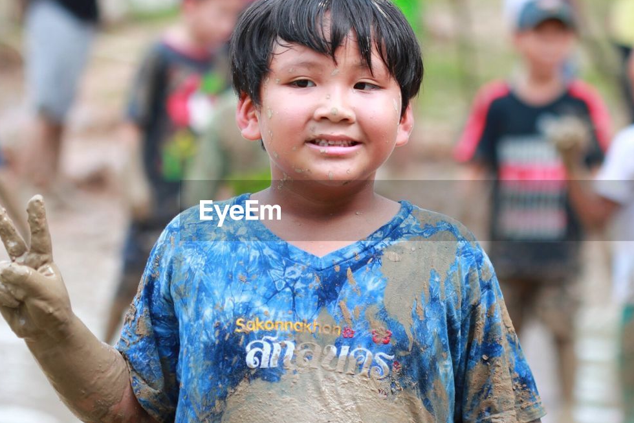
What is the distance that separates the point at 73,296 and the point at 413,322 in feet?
28.4

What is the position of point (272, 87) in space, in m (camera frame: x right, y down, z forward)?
(-0.07, -0.20, 3.71)

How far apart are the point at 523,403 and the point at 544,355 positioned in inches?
288

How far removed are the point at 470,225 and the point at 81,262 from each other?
2243 millimetres

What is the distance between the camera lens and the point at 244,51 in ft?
12.6

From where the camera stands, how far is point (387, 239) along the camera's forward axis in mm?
3733

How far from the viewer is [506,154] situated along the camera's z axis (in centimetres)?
945

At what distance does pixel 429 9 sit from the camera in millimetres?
22208

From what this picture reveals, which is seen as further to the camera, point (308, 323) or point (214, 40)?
point (214, 40)

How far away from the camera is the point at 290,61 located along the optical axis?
3650 millimetres

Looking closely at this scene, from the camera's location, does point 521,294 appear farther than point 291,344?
Yes

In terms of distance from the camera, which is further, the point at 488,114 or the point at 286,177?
the point at 488,114

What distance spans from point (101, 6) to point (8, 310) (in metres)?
17.2

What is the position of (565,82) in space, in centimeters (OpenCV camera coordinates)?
(110, -57, 1022)

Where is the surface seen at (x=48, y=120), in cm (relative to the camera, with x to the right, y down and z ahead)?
(-159, -54, 1366)

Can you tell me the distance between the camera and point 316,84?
3.63m

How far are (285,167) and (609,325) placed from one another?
847 centimetres

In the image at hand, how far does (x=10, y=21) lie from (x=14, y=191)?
1177 cm

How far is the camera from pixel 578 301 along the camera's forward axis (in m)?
9.58

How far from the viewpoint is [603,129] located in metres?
9.51

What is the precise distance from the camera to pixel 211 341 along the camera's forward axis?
142 inches
